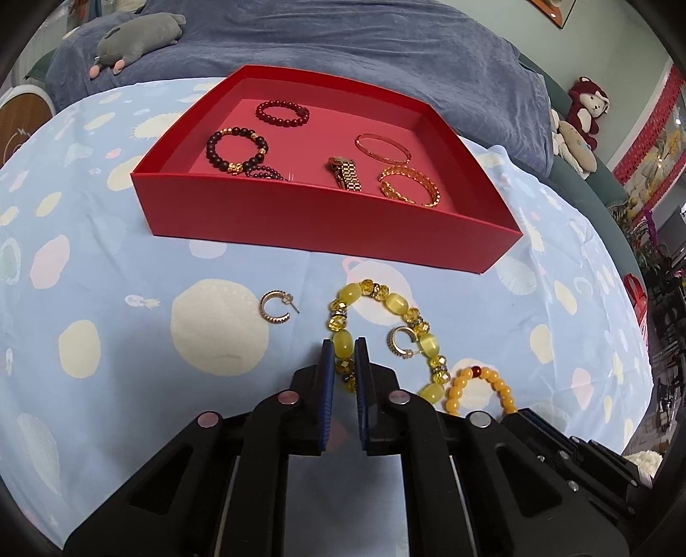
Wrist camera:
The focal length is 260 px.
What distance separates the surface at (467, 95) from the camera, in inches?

about 33.4 inches

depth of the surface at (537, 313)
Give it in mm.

about 181 millimetres

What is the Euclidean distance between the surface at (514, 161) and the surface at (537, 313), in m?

about 0.419 metres

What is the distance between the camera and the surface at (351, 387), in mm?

about 120 millimetres

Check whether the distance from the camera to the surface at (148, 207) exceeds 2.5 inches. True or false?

true

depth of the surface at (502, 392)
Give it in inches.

about 5.3 inches

